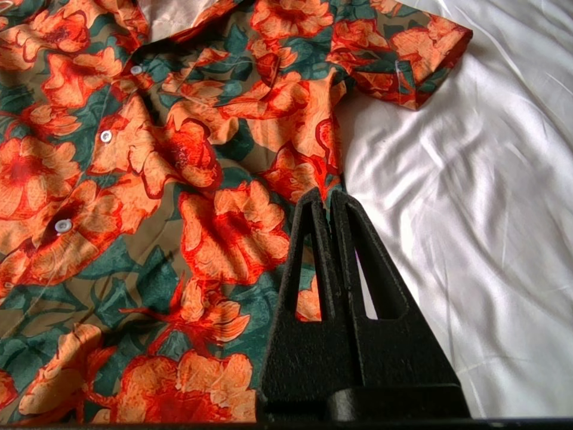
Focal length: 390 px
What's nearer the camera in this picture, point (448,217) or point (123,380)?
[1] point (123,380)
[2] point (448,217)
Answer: 1
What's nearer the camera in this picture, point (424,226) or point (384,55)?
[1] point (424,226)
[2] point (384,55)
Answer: 1
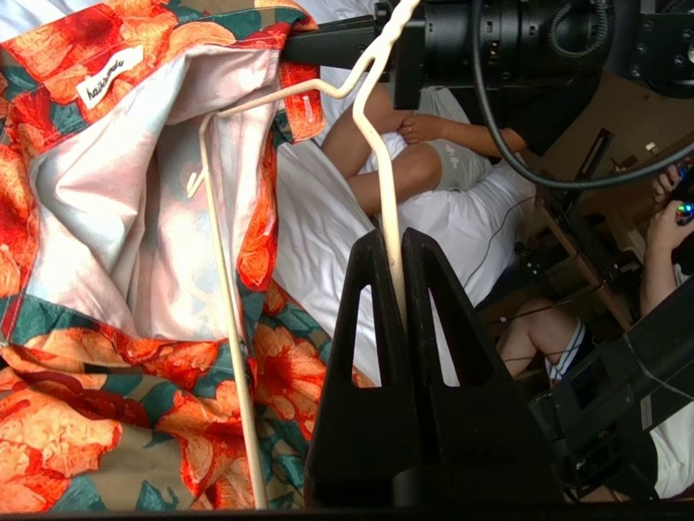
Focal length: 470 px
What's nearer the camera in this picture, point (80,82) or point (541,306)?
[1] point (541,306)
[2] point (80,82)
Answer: 2
